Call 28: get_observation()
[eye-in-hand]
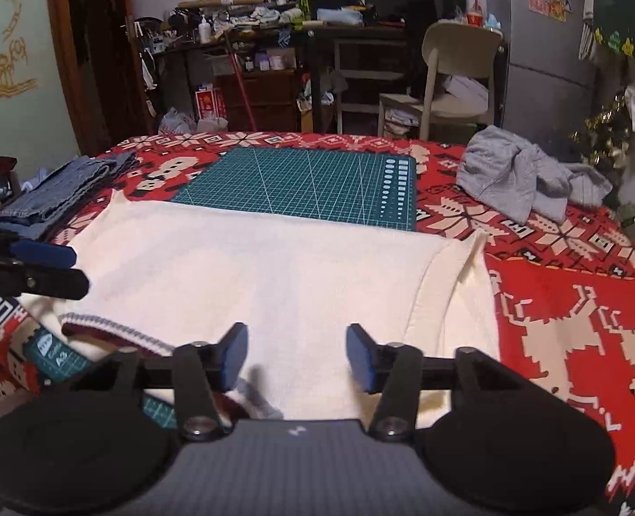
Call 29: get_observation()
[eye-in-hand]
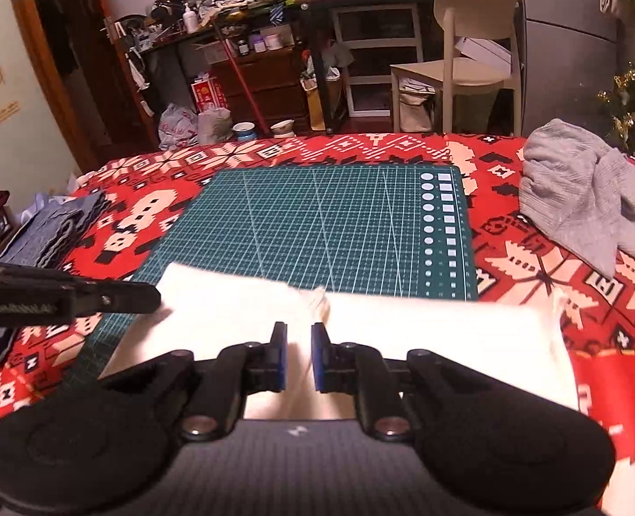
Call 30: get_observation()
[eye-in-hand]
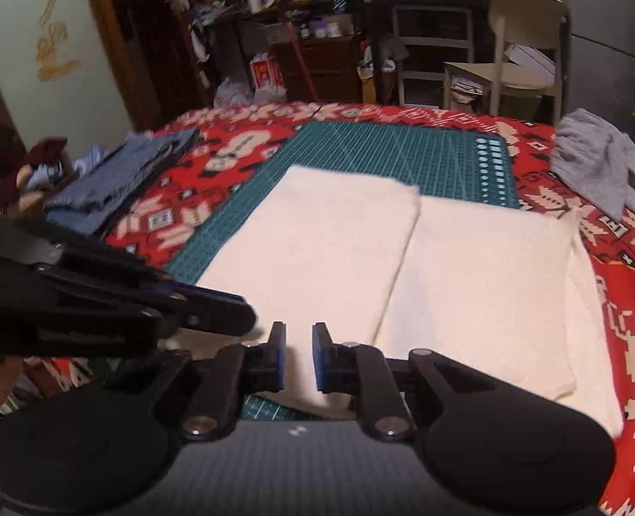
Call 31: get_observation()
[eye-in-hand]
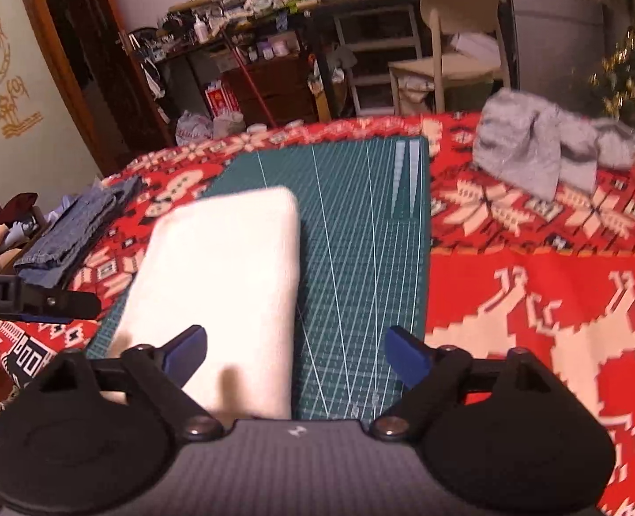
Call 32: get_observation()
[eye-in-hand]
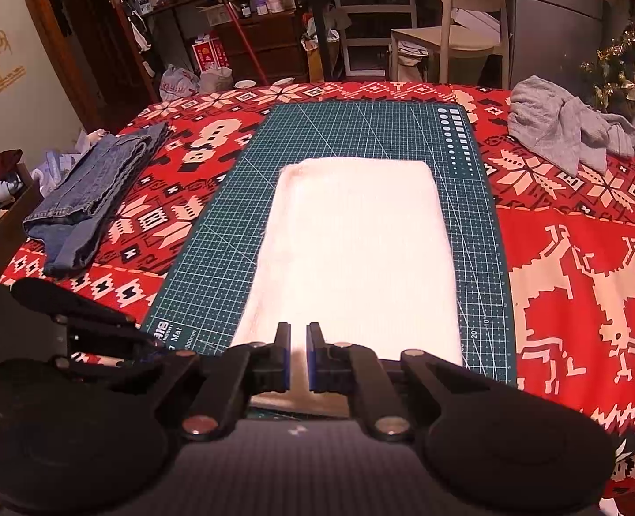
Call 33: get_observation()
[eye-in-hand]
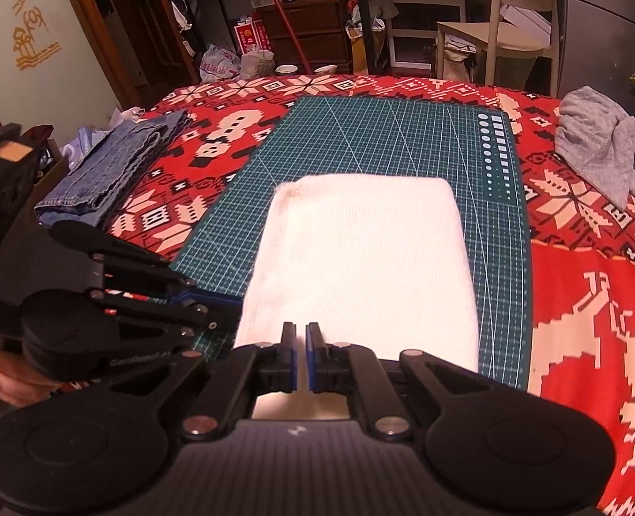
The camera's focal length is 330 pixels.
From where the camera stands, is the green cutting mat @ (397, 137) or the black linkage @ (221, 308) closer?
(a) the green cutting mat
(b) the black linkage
b
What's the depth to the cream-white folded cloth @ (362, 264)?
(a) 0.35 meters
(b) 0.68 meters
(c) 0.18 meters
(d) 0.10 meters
c
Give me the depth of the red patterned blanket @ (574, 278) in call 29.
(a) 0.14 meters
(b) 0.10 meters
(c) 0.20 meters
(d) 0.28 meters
c
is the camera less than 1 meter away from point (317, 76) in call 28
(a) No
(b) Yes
a
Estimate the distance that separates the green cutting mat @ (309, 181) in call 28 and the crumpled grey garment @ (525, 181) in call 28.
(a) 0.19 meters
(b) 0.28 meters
b
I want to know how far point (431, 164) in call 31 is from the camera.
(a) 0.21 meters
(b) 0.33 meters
b
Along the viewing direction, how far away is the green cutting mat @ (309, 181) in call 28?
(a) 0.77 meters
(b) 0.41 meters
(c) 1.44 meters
b
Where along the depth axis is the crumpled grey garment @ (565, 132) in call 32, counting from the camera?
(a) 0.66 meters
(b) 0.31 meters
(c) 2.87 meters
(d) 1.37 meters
b
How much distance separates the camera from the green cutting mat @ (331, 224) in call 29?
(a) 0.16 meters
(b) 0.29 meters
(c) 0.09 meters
b
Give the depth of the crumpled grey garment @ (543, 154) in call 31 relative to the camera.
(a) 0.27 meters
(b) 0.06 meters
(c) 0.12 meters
a
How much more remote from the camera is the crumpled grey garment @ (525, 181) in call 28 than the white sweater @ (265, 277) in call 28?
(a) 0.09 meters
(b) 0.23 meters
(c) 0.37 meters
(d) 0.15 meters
a
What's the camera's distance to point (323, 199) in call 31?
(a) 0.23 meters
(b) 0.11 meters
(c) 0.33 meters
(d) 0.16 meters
c
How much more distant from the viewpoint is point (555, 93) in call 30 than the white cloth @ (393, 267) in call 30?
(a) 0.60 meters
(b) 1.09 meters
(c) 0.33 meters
a
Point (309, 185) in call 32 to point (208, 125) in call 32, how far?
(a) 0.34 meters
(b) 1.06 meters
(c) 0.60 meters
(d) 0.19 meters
a
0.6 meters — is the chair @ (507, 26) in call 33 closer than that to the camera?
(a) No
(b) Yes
a
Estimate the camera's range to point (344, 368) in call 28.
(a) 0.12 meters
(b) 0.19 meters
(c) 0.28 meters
b
